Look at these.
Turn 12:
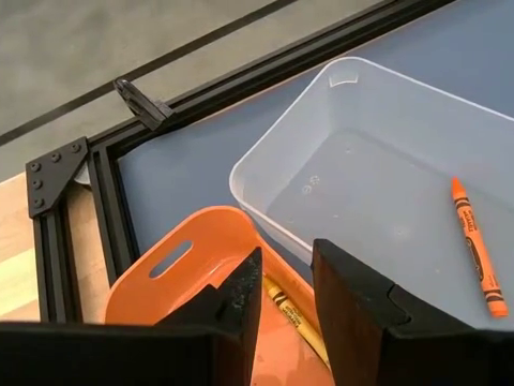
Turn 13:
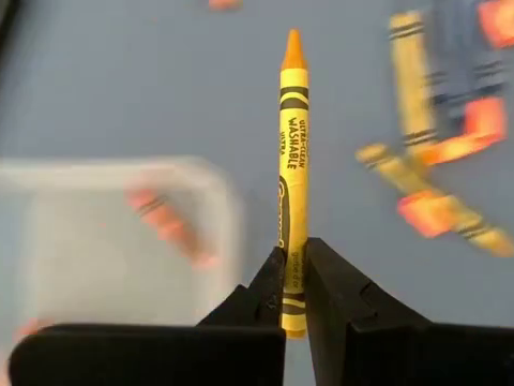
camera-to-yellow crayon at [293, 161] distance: 98 millimeters.
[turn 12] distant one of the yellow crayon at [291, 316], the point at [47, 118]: The point at [47, 118].
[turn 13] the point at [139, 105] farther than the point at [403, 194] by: 43 millimeters.
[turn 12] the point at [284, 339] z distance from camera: 217 millimeters.
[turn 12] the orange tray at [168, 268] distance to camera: 221 millimeters.
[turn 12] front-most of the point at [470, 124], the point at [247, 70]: The point at [470, 124].
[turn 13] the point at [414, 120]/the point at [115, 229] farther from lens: The point at [115, 229].
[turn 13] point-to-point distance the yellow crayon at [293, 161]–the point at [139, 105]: 178 millimeters.
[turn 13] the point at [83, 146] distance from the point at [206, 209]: 108 millimeters.
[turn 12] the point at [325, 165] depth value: 275 millimeters.
